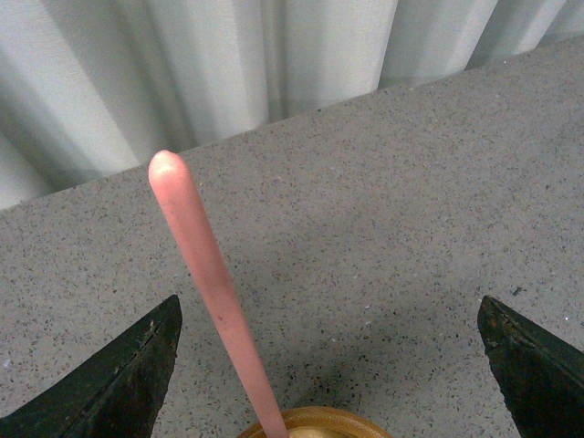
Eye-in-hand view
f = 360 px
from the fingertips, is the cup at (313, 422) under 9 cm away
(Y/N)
Y

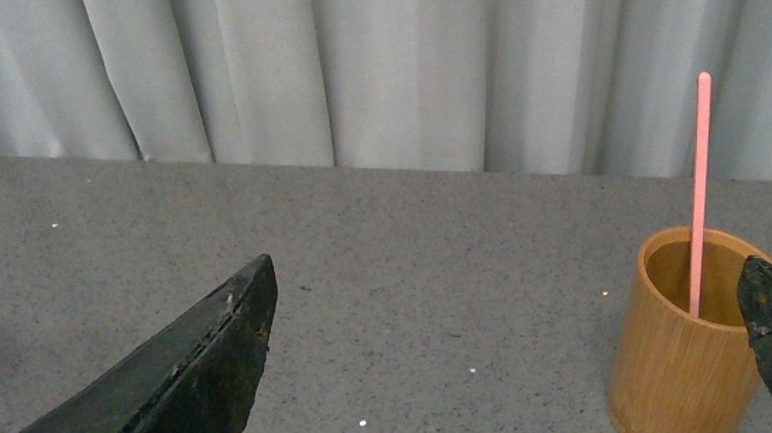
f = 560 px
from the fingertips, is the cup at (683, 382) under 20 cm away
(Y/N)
N

